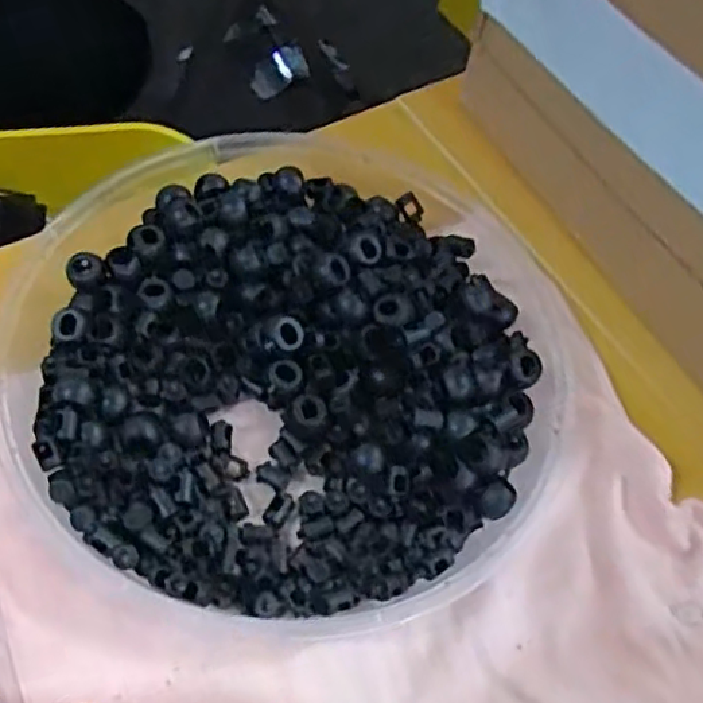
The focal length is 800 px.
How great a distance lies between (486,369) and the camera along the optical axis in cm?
34.0

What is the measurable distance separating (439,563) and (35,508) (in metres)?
0.157

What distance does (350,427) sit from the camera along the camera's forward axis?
0.339 meters

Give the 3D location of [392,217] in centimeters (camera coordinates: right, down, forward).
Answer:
(1.8, -6.4, 39.7)

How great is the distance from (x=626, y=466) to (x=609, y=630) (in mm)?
71

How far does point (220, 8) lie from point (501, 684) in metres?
1.198

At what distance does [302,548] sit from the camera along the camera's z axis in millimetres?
317

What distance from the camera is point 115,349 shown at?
0.341 meters

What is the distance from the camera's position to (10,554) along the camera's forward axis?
30.2 centimetres

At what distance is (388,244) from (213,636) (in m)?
0.184

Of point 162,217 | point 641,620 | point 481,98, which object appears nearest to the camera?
point 641,620

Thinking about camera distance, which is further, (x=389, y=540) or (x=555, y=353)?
(x=555, y=353)

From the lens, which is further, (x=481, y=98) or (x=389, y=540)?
(x=481, y=98)

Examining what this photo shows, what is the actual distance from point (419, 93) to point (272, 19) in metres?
0.929

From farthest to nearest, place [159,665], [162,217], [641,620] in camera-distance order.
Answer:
[162,217]
[641,620]
[159,665]

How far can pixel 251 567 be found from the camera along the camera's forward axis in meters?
0.299

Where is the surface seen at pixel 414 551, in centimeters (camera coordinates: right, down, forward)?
(2.4, 8.0, 31.8)

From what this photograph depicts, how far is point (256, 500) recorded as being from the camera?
1.090 ft

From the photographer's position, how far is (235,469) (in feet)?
1.092

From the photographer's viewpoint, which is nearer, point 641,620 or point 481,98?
point 641,620

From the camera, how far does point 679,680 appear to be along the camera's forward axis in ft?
1.032

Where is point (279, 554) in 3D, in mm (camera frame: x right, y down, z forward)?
(-29, 81, 313)

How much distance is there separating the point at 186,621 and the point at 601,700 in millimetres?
160
